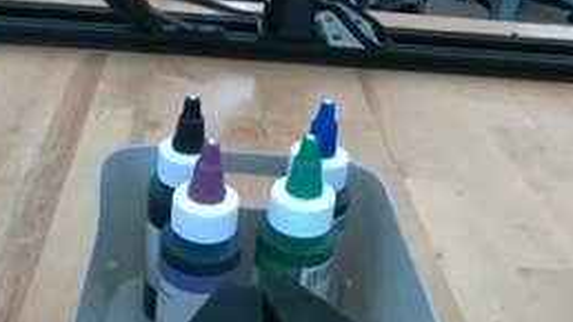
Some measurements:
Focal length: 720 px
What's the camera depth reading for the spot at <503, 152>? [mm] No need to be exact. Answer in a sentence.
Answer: From the viewpoint of this photo, the spot at <503, 152> is 584 mm away.
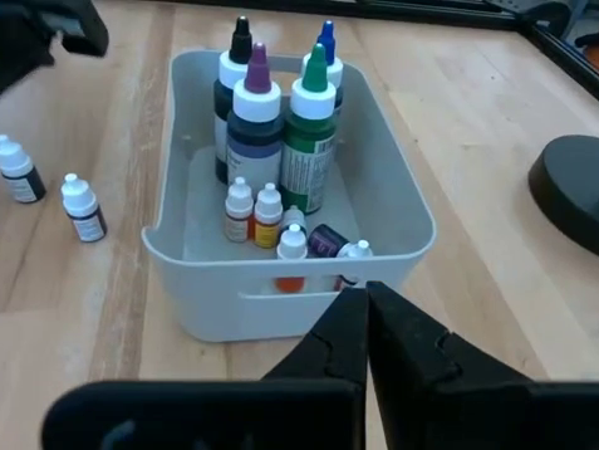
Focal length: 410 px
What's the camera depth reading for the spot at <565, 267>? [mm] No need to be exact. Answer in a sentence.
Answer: From the viewpoint of this photo, the spot at <565, 267> is 300 mm away.
